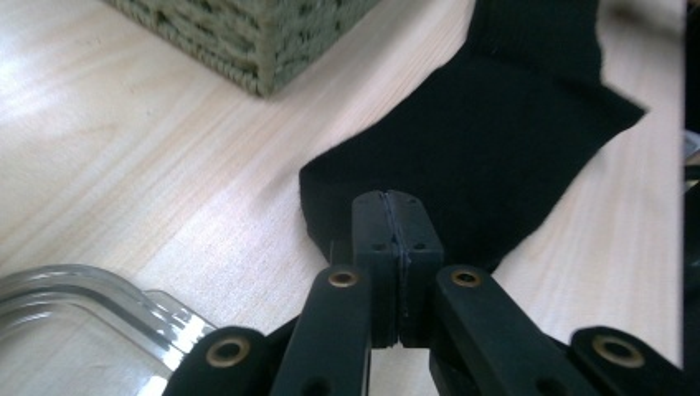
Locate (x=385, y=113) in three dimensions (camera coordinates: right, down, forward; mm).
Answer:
(17, -40, 171)

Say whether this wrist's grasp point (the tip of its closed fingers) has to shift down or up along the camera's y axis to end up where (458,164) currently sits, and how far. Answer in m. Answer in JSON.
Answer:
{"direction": "up", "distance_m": 0.021}

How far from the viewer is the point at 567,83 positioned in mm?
202

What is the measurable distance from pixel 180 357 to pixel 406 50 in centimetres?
17.8

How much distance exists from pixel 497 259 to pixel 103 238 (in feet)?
0.456

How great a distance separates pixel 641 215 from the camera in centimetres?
17.9

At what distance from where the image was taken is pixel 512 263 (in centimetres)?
14.5

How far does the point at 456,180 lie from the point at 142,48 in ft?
0.484

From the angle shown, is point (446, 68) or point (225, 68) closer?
point (225, 68)

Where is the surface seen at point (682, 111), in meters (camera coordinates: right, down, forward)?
(0.221, -0.057, 0.236)

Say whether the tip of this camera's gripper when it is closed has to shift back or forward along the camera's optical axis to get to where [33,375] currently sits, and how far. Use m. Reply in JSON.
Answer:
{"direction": "back", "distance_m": 0.018}

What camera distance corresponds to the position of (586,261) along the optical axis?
15.7cm

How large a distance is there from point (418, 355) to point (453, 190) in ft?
0.214

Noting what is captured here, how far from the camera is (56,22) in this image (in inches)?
5.96

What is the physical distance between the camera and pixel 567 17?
0.233 meters

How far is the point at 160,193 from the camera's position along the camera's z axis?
0.416 ft

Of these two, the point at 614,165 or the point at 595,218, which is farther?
the point at 614,165

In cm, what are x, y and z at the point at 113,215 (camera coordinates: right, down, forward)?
(-7.9, 0.6, 11.9)

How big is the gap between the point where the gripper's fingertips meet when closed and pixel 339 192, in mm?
24

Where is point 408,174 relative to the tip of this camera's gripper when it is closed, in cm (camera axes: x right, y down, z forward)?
(1.4, -1.6, 3.4)

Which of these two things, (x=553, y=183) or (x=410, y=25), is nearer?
(x=553, y=183)

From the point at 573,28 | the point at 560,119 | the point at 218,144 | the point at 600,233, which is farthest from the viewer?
the point at 573,28

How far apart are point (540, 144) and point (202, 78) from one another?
16.3 centimetres

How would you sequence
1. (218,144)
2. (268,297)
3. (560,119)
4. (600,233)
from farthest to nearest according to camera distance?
(560,119), (600,233), (218,144), (268,297)

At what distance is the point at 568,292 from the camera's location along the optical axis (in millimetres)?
147

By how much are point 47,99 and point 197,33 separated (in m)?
0.061

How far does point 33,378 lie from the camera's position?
0.094 m
